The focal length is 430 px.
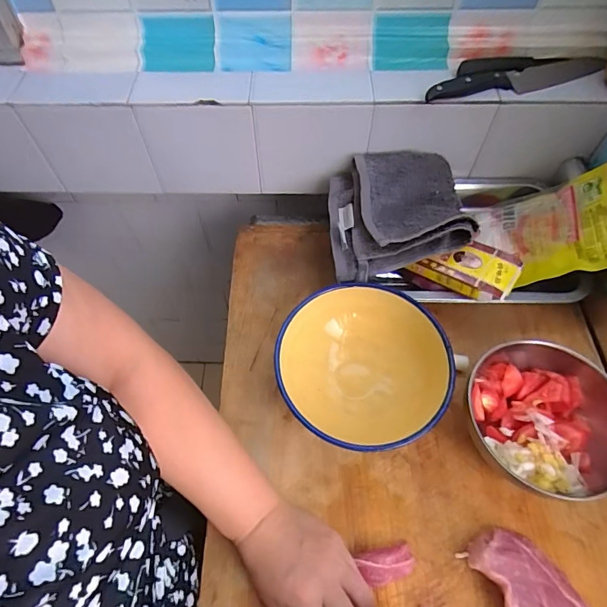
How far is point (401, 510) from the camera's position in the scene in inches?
16.97

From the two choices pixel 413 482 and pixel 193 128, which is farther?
pixel 193 128

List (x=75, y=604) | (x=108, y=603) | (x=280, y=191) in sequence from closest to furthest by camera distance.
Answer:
(x=75, y=604), (x=108, y=603), (x=280, y=191)

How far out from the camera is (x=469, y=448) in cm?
46.1

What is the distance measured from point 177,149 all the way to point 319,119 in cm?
19.6

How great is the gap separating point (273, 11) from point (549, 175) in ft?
1.397

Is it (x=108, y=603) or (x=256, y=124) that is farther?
(x=256, y=124)

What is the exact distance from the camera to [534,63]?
52.5 centimetres

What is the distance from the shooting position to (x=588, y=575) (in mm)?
406

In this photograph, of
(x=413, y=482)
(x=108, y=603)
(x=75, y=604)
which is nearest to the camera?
(x=75, y=604)

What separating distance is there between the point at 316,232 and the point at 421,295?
0.181 meters

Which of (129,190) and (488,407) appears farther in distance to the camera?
(129,190)

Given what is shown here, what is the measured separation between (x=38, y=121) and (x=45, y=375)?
0.468m

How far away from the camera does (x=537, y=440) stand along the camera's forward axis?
419 mm

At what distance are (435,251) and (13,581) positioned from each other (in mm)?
452

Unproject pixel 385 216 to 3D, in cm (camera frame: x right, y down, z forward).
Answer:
(10.0, -10.7, 52.4)

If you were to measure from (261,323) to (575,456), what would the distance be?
356 millimetres

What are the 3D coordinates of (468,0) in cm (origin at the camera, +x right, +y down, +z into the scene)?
(19.7, -36.4, 50.7)

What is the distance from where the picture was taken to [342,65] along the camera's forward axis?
0.542m

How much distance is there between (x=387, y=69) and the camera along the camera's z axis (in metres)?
0.546

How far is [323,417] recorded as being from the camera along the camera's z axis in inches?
18.13

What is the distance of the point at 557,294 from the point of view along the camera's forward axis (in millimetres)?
504

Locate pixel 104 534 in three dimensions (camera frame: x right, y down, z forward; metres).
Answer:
(-0.101, 0.116, 0.217)
